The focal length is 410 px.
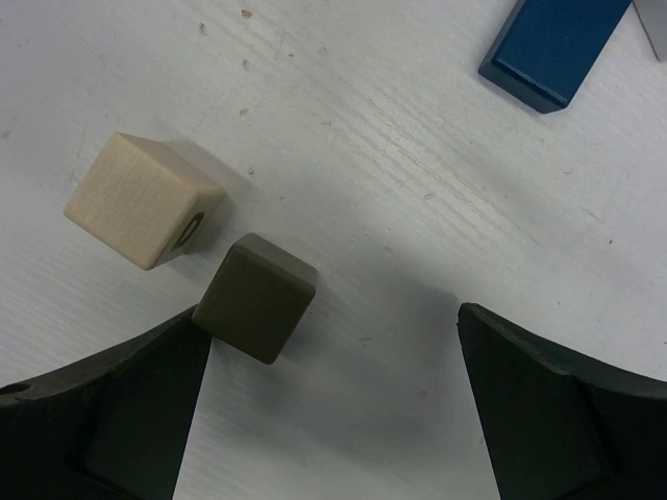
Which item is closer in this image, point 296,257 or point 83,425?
point 83,425

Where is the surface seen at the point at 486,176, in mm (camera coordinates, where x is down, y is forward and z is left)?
(-28, 145, -51)

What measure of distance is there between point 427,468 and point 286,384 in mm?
67

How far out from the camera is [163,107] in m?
0.138

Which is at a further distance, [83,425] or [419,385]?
[419,385]

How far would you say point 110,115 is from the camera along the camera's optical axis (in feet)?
0.454

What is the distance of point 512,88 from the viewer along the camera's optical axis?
13.5 cm

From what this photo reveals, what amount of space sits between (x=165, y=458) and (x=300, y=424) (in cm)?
6.1

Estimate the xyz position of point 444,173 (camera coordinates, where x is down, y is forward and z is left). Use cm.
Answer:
(-2.9, 14.5, -3.6)

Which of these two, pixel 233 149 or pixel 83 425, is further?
pixel 233 149

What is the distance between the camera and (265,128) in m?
0.141

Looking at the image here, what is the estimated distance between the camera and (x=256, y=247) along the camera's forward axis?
129 mm

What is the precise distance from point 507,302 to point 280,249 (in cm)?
8.6

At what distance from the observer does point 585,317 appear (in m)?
0.155

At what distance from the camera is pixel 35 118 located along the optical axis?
0.138 meters

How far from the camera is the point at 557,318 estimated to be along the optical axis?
15.5 cm

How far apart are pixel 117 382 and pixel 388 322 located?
0.309 feet
